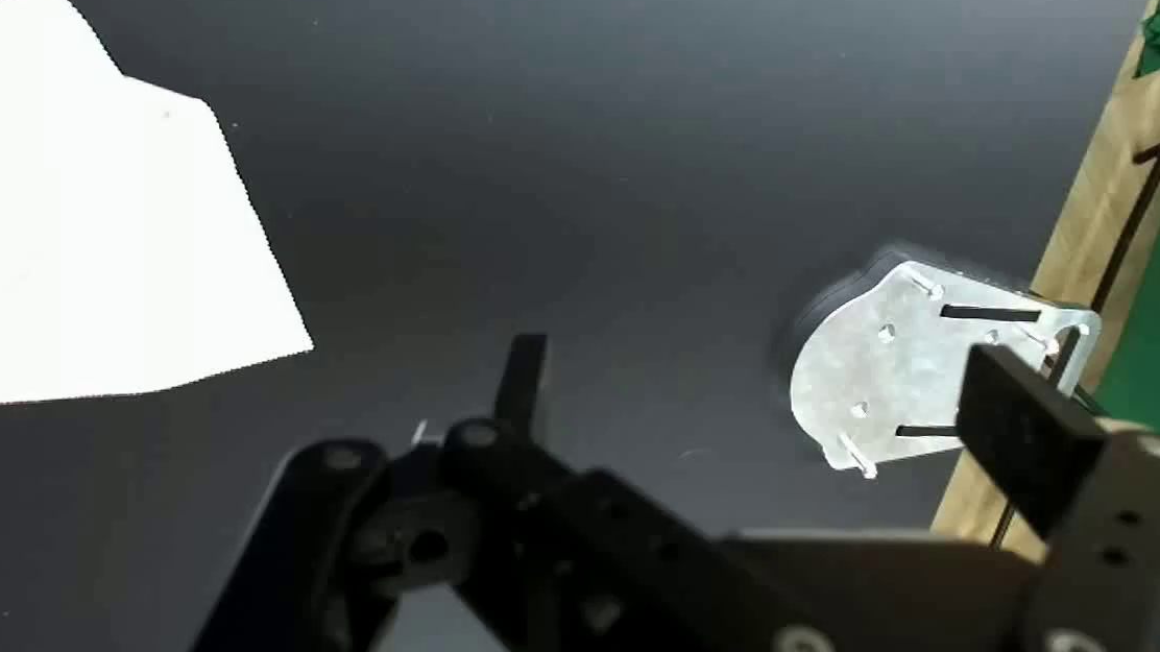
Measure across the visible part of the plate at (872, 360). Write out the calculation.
Actual size ≈ 21.2 cm
Edge pixels: (790, 407), (1031, 297)
Size in the image = √((1031 − 790)² + (407 − 297)²) = 265 px
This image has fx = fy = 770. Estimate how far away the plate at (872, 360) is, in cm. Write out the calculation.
Depth = focal length × actual size / size in the image = 770 × 21.2 / 265 = 61.6 cm
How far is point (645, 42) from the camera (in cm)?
47.7
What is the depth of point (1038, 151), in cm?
58.8
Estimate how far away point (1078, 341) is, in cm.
64.2
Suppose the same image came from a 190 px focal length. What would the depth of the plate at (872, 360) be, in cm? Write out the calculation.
Depth = focal length × actual size / size in the image = 190 × 21.2 / 265 = 15.2 cm
